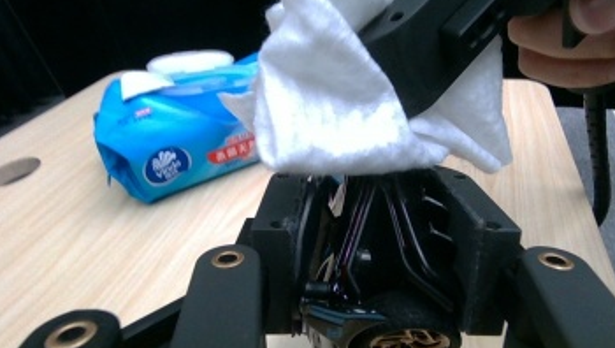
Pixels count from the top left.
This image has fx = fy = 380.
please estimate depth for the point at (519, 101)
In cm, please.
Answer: 37.7 cm
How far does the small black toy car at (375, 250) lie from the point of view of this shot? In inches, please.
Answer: 3.1 in
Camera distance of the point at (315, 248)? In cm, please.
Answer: 8.3 cm
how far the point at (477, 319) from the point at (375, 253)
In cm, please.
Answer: 2.3 cm
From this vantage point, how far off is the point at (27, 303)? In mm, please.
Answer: 261 mm
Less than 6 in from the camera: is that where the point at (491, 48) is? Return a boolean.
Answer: true
